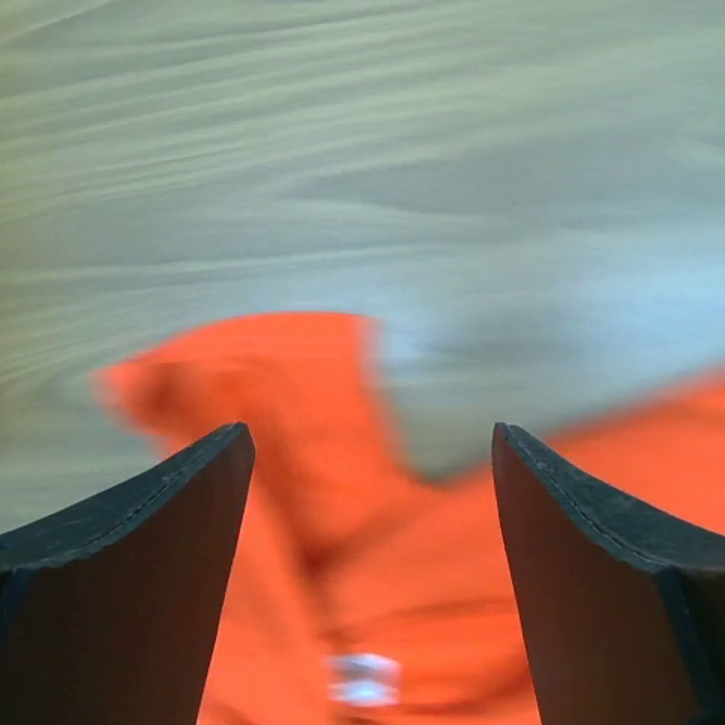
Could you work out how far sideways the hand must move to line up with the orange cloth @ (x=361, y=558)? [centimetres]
0.9 cm to the left
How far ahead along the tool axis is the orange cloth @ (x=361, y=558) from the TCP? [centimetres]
2.0 cm
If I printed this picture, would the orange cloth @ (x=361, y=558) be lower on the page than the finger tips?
yes
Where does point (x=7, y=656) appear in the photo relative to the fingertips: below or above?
below
